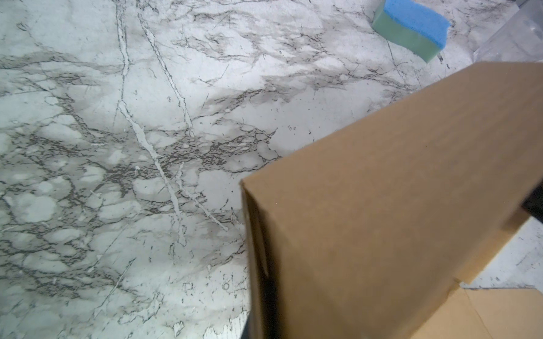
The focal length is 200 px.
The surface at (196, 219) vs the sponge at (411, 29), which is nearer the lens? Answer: The surface at (196, 219).
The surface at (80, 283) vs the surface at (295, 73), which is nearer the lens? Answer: The surface at (80, 283).
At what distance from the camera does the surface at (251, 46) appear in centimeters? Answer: 27 centimetres.
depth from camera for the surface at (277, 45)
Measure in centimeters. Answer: 28 centimetres.
